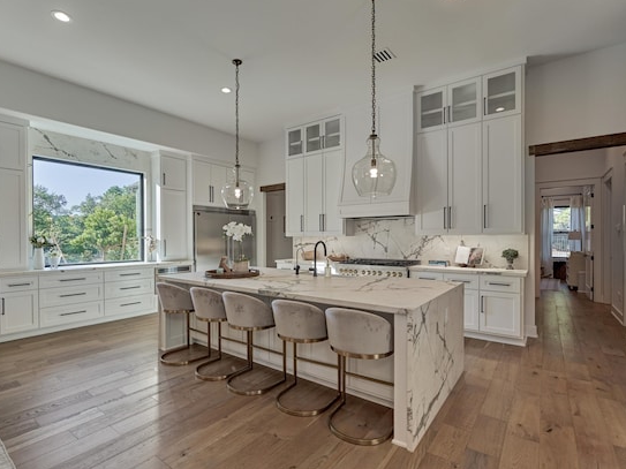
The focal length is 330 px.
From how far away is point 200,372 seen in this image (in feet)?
9.88

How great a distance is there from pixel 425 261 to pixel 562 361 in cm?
195

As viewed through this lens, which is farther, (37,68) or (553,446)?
(37,68)

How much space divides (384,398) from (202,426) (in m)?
1.30

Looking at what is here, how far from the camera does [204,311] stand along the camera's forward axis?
3.05m

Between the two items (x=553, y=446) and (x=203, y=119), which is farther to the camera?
(x=203, y=119)

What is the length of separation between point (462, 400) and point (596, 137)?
10.8 ft

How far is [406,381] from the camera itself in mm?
2001

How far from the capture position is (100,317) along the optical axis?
4.73 metres

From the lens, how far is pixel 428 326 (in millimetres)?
2274

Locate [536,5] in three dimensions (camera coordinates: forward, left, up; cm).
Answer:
(295, -189, 195)

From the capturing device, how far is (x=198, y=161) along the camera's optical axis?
19.7 ft

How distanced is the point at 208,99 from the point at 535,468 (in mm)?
5119

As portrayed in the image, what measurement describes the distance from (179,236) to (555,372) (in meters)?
5.43

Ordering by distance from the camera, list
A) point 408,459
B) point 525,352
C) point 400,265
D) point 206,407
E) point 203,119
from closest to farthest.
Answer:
point 408,459 → point 206,407 → point 525,352 → point 400,265 → point 203,119

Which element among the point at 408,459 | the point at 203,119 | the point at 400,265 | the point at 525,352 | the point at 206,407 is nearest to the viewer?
the point at 408,459

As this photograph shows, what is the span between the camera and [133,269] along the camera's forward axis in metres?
5.12

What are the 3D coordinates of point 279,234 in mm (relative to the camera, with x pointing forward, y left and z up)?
(7366, 757, -1)

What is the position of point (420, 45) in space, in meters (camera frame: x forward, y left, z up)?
(3.52, -1.09, 1.95)

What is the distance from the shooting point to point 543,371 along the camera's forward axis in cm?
314

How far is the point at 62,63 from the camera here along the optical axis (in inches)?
146

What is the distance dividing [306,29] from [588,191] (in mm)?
7705

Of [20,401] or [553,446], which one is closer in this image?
[553,446]
